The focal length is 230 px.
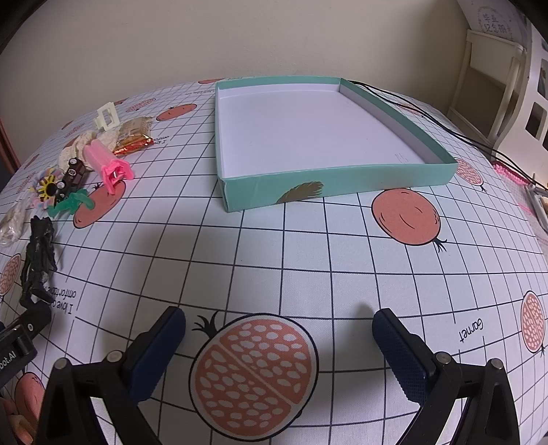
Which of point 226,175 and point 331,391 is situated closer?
point 331,391

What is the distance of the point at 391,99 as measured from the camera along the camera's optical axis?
1.234 feet

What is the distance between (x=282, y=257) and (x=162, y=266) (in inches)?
3.07

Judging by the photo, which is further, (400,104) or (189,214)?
(400,104)

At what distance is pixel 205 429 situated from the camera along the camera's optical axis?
6.9cm

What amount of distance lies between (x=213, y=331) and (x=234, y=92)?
14.09 inches

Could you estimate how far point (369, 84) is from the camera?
45.7 cm

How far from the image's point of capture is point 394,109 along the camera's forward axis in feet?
0.798

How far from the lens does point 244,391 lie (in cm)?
8.4

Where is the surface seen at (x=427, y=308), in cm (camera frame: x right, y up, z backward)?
(9.5, -5.0, -10.8)

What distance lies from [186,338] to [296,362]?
5.9cm

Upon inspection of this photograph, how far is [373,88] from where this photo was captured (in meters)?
0.397

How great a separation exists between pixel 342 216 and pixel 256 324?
94mm

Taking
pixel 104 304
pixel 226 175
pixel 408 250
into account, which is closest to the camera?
pixel 104 304

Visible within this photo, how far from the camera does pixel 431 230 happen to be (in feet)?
0.485

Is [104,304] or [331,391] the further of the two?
[104,304]

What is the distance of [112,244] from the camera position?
5.58 inches

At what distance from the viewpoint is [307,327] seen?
0.106 metres

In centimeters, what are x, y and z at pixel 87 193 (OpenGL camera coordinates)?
(-20.9, 3.9, -18.7)

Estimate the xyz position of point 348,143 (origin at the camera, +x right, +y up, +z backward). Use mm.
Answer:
(79, 87, -223)

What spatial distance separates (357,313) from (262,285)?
0.184ft

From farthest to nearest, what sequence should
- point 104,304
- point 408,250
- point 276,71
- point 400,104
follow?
point 276,71, point 400,104, point 408,250, point 104,304

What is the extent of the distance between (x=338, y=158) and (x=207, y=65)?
0.473 metres
